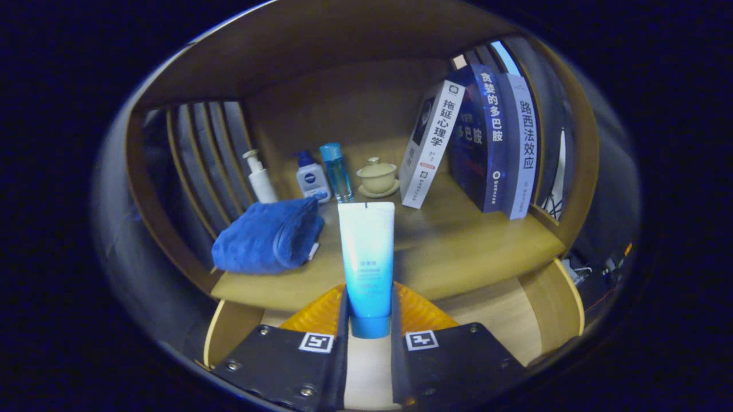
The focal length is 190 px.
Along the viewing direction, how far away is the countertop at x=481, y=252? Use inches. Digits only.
7.6
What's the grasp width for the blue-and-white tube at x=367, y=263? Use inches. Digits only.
1.3
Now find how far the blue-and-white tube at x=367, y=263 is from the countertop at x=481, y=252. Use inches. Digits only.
6.0
